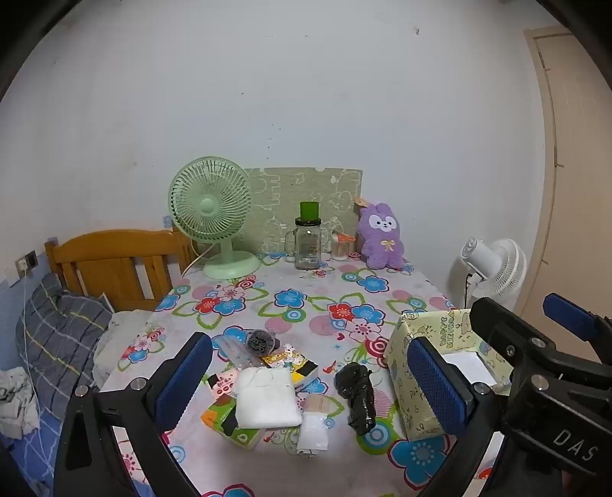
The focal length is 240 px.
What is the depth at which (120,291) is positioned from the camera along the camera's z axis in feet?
2.512

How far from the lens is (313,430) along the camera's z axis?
22.8 centimetres

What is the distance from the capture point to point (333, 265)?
70.4cm

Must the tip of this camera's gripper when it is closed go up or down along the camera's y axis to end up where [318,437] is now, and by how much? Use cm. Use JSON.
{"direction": "down", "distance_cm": 16.0}

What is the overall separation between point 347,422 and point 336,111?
78.9 centimetres

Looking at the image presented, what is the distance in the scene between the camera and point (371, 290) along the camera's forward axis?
22.45 inches

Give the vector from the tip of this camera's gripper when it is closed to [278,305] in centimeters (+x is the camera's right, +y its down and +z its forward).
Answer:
(-6.6, 4.9, 37.8)

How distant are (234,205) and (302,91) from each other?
44.4cm

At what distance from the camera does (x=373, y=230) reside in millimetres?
688

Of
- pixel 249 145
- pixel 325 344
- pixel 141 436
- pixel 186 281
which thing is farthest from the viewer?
pixel 249 145

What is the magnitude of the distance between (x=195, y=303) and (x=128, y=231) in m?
0.488

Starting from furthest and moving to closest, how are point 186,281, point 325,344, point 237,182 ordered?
point 186,281
point 237,182
point 325,344

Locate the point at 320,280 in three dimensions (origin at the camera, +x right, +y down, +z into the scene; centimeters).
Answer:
(3.1, 3.4, 61.6)

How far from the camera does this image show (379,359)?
0.360 metres

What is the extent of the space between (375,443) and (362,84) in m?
0.899

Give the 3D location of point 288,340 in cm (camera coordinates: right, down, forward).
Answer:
(-3.6, 13.1, 40.5)

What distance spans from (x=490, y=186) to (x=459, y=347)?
83.1 centimetres

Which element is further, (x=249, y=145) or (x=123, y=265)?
(x=123, y=265)

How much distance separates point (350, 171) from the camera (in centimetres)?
71.2

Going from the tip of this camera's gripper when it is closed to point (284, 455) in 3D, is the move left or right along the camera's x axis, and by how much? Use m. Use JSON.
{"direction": "left", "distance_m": 0.028}

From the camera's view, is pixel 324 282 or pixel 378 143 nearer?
pixel 324 282

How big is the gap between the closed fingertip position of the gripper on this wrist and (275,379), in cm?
18.2

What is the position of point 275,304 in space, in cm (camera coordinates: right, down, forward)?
(-7.3, 8.3, 51.2)

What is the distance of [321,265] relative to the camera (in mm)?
706

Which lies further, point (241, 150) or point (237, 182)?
point (241, 150)

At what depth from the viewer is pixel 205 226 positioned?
519 mm

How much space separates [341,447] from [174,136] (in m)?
0.898
